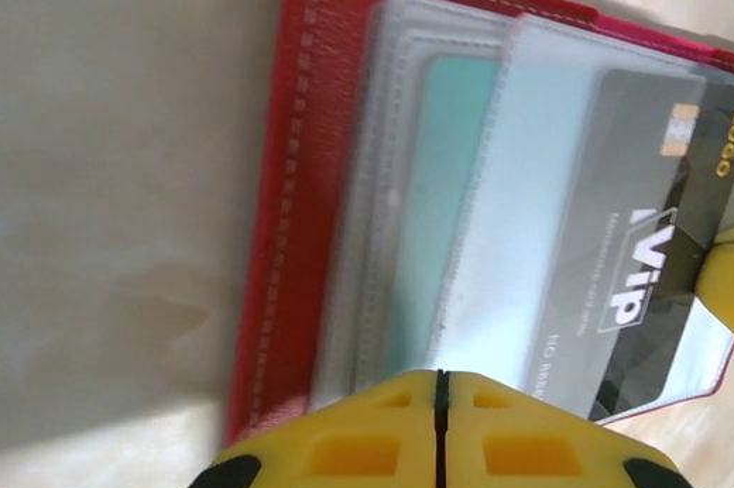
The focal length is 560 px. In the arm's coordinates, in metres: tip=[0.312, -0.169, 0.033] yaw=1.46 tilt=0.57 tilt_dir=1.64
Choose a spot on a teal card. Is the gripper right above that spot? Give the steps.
Teal card: pixel (448, 208)
Spot straight below the gripper: (411, 364)
Offset right in the image ≈ 0.008 m
Offset up in the image ≈ 0.030 m
Image right, in the arm's axes = (cos(yaw), sin(yaw)) = (cos(1.46), sin(1.46)) = (0.111, 0.994)
Image up, in the arm's axes = (-sin(yaw), cos(yaw)) = (-0.994, 0.111)
Move = offset right × image right + offset up × image up = 0.008 × (0.111, 0.994) + 0.030 × (-0.994, 0.111) = (-0.029, 0.011) m
Goal = tip + move = (0.312, -0.169) + (-0.029, 0.011) = (0.283, -0.158) m
Distance to move = √((-0.029)² + 0.011²) = 0.031 m
Lined up (within 0.02 m)? 0.031 ≥ 0.02, so no
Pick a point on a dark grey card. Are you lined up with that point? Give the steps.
Dark grey card: pixel (645, 236)
Spot straight below the gripper: (411, 364)
Offset right in the image ≈ 0.060 m
Offset up in the image ≈ 0.013 m
Image right, in the arm's axes = (cos(yaw), sin(yaw)) = (cos(1.46), sin(1.46)) = (0.111, 0.994)
Image up, in the arm's axes = (-sin(yaw), cos(yaw)) = (-0.994, 0.111)
Move = offset right × image right + offset up × image up = 0.060 × (0.111, 0.994) + 0.013 × (-0.994, 0.111) = (-0.006, 0.061) m
Goal = tip + move = (0.312, -0.169) + (-0.006, 0.061) = (0.306, -0.108) m
Distance to move = √((-0.006)² + 0.061²) = 0.061 m
Lined up (within 0.02 m)? 0.061 ≥ 0.02, so no
